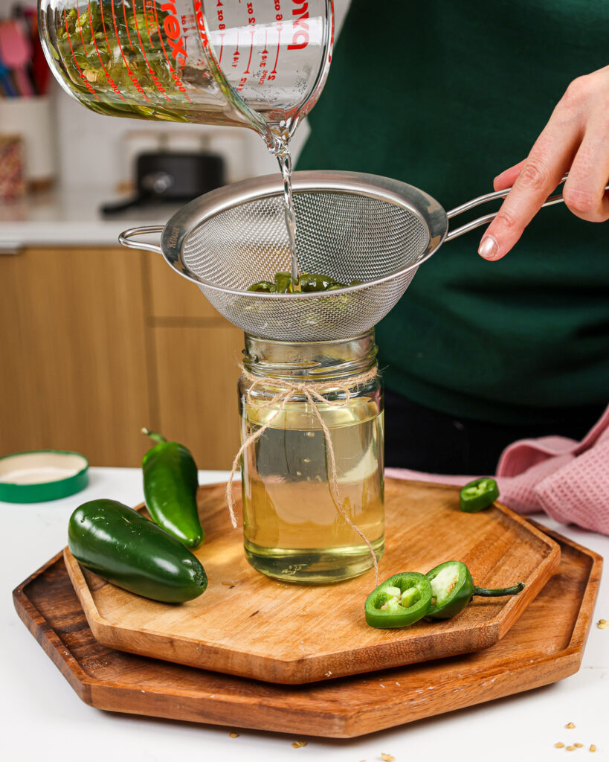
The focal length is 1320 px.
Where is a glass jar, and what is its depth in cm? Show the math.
Position in the image: (305, 460)
Opposite edges: (310, 344), (314, 581)
Apparent size = √((314 - 310)² + (581 - 344)²) = 237 px
Real size ≈ 12.7 cm
Depth = focal length · real size / apparent size = 1320 · 12.7 / 237 = 70.7 cm
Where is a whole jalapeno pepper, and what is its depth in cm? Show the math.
Position in the image: (133, 551)
Opposite edges: (71, 516), (203, 591)
Apparent size = √((203 - 71)² + (591 - 516)²) = 152 px
Real size ≈ 7.8 cm
Depth = focal length · real size / apparent size = 1320 · 7.8 / 152 = 67.7 cm
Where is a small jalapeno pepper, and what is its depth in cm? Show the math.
Position in the image: (172, 489)
Opposite edges: (152, 431), (189, 547)
Apparent size = √((189 - 152)² + (547 - 431)²) = 122 px
Real size ≈ 7.1 cm
Depth = focal length · real size / apparent size = 1320 · 7.1 / 122 = 76.8 cm
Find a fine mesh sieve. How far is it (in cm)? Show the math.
Position in the image: (326, 245)
Opposite edges: (125, 245), (560, 199)
Apparent size = √((560 - 125)² + (245 - 199)²) = 437 px
Real size ≈ 25.8 cm
Depth = focal length · real size / apparent size = 1320 · 25.8 / 437 = 77.9 cm
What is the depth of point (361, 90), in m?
1.005
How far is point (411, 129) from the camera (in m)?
0.981
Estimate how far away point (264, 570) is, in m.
0.716
